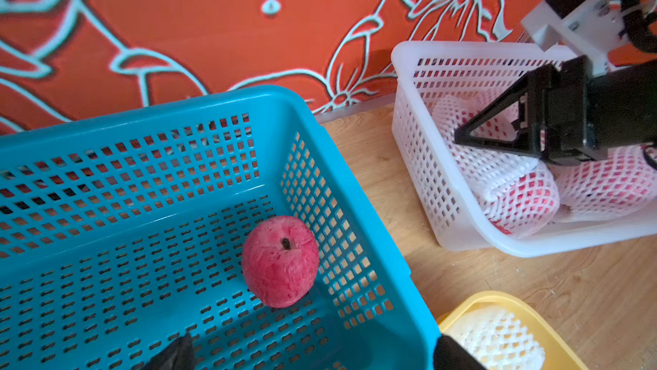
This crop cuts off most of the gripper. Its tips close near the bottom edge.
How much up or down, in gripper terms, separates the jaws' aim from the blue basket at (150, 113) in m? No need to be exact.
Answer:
To line the gripper up with the blue basket at (150, 113) in its own frame, it must move 0.06 m up.
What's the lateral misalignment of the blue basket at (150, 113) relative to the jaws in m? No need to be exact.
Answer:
Compared with the fingertips, the blue basket at (150, 113) sits off to the side by 0.13 m left.
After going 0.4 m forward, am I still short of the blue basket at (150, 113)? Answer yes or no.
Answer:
no
